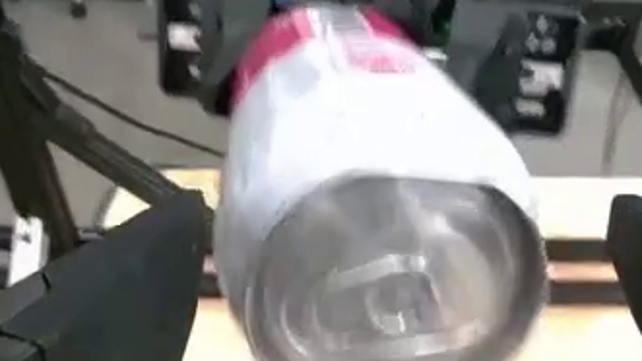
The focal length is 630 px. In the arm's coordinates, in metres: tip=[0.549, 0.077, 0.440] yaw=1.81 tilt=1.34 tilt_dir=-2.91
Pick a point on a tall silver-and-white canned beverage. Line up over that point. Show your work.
Tall silver-and-white canned beverage: pixel (381, 264)
Spot straight below the gripper: (425, 215)
Error right in the image ≈ -0.008 m
Error up in the image ≈ -0.006 m
Image right, in the arm's axes = (cos(yaw), sin(yaw)) = (cos(1.81), sin(1.81)) = (-0.237, 0.972)
Image up, in the arm's axes = (-sin(yaw), cos(yaw)) = (-0.972, -0.237)
Move = error right * image right + error up * image up = -0.008 * (-0.237, 0.972) + (-0.006) * (-0.972, -0.237) = (0.008, -0.006) m
Goal = tip + move = (0.549, 0.077) + (0.008, -0.006) = (0.557, 0.071) m
Distance to move = sqrt(0.008^2 + (-0.006)^2) = 0.010 m
Lined up to begin with (within 0.02 m)? 0.010 < 0.02, so yes
